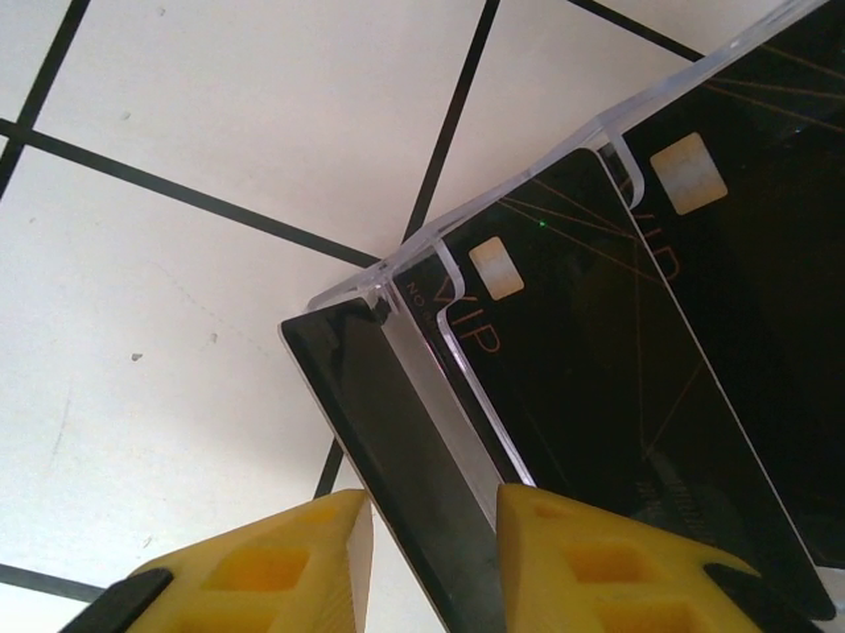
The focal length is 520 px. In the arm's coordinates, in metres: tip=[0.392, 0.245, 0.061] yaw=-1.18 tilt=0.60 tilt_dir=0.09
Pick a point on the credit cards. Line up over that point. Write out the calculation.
Credit cards: at (594, 330)
Going straight down, the gripper lands at: (397, 469)
Gap right in the image ≈ 0.027 m
Gap up in the image ≈ 0.032 m
Image right, in the arm's axes = (cos(yaw), sin(yaw)) = (cos(-1.18), sin(-1.18)) = (0.381, -0.925)
Image up, in the arm's axes = (-sin(yaw), cos(yaw)) = (0.925, 0.381)
Move = gap right × image right + gap up × image up = 0.027 × (0.381, -0.925) + 0.032 × (0.925, 0.381) = (0.040, -0.013) m
New position = tip + move = (0.392, 0.245) + (0.040, -0.013) = (0.432, 0.232) m
Length of the move = √(0.040² + (-0.013)²) = 0.042 m
Already lined up (within 0.02 m)? 0.042 ≥ 0.02, so no
